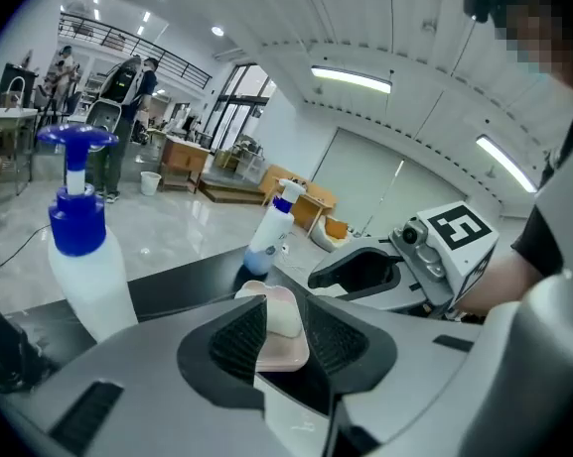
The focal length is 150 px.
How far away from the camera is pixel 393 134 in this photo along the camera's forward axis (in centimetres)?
252.3

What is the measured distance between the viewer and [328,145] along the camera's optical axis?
3275 mm

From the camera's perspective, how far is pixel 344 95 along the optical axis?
7.398 feet

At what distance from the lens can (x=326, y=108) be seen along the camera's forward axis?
308.1 cm

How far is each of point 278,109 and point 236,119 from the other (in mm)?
1902

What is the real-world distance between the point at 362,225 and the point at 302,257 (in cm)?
195.7

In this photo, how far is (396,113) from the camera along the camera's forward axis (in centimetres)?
189.5

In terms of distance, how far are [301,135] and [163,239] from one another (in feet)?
12.371

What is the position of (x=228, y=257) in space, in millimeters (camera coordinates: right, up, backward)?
(-111, -56, -277)

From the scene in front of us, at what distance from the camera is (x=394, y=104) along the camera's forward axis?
5.630 feet

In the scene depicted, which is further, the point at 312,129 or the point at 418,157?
the point at 312,129

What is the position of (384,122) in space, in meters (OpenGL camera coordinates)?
(2.066, 2.211, -2.381)

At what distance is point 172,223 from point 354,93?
11.645 ft

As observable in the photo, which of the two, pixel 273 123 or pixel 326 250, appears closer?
pixel 326 250

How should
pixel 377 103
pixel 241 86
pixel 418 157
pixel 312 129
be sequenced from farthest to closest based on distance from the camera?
pixel 241 86 > pixel 312 129 > pixel 418 157 > pixel 377 103

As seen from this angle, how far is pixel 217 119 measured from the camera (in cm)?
484.9

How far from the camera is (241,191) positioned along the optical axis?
10.240ft

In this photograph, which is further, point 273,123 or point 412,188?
point 273,123

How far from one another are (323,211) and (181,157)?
8.911 feet

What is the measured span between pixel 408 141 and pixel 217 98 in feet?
22.925

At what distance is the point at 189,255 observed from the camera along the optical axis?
1203 mm

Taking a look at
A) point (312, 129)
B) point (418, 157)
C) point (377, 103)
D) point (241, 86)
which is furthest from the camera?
point (241, 86)

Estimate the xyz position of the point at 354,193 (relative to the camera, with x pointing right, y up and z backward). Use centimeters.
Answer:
(158.3, 80.8, -328.1)
